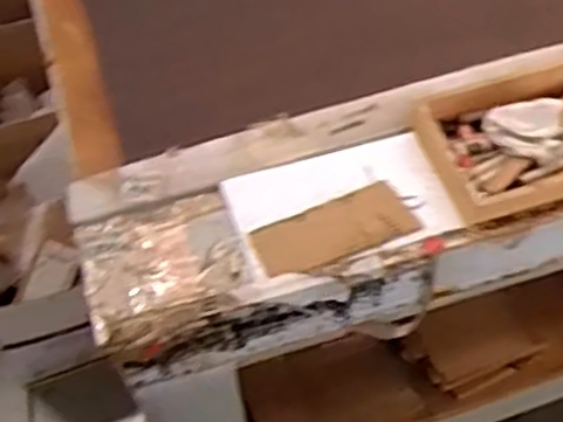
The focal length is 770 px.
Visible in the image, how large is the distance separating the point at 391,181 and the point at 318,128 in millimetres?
113

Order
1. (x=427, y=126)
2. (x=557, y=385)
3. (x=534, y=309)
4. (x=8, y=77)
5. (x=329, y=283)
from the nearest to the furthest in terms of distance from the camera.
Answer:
(x=329, y=283) < (x=427, y=126) < (x=534, y=309) < (x=557, y=385) < (x=8, y=77)

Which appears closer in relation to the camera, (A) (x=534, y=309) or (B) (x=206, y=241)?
(B) (x=206, y=241)

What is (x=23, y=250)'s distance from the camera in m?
1.523

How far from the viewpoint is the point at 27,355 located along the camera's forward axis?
5.157 ft

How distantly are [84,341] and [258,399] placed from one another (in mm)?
591

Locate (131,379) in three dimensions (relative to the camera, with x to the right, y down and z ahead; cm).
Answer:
(-16.0, 17.9, 83.6)

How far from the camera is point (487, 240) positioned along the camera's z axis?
0.857 m

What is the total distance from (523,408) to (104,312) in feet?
3.169

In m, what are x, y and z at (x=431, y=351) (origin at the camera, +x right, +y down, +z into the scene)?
(0.251, 0.235, 1.307)

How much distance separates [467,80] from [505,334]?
513mm

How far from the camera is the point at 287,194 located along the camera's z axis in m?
0.899

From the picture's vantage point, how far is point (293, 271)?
83.5 cm

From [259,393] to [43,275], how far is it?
1.825 feet

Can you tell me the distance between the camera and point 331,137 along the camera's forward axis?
947mm

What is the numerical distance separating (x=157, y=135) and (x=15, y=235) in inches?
21.14

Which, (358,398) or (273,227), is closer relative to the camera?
(273,227)

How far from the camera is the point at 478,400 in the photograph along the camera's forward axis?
1.316 metres

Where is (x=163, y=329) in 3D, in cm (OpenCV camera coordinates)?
(-11.9, 11.9, 78.6)

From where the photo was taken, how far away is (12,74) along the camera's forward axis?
1.721 meters

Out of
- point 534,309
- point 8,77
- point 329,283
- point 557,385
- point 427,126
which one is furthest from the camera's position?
point 8,77

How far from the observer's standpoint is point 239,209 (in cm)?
88.7

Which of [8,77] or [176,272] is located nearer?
[176,272]
